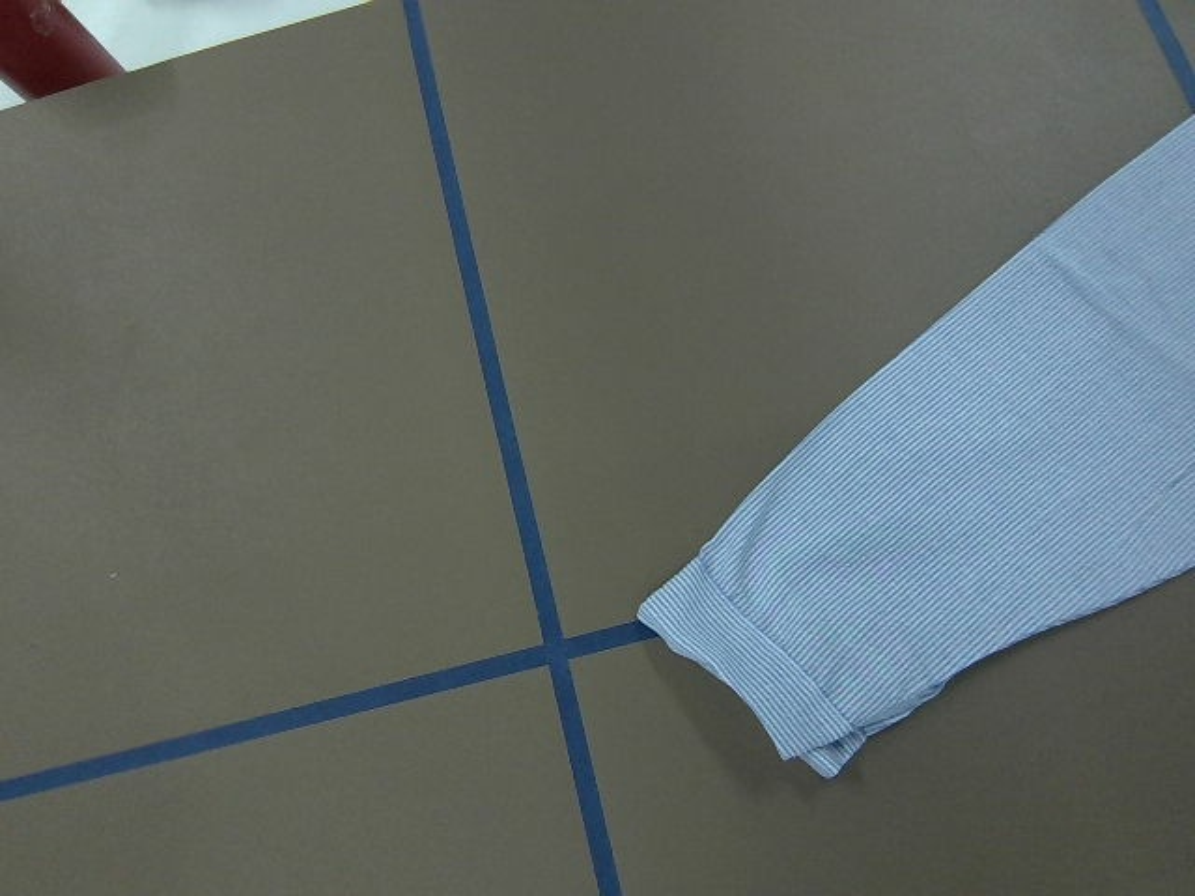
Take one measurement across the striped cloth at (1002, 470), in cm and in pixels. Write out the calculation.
Physical size ~ 15.2 cm
Opposite edges: (903, 353), (1115, 602)
Size in pixels = sqrt((1115 - 903)**2 + (602 - 353)**2) = 327 px
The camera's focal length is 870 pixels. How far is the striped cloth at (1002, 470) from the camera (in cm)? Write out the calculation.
Distance = focal length * physical size / size in pixels = 870 * 15.2 / 327 = 40.4 cm
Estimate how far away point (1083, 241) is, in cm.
44.6
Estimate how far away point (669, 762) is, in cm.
40.8
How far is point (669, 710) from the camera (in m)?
0.414
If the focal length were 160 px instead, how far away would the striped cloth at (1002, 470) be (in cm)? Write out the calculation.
Distance = focal length * physical size / size in pixels = 160 * 15.2 / 327 = 7.4 cm
